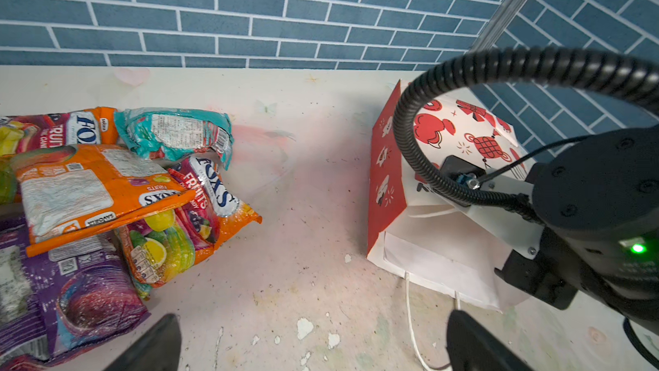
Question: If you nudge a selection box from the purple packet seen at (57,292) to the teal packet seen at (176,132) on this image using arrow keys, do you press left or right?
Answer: right

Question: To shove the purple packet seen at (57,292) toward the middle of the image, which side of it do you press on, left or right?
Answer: left

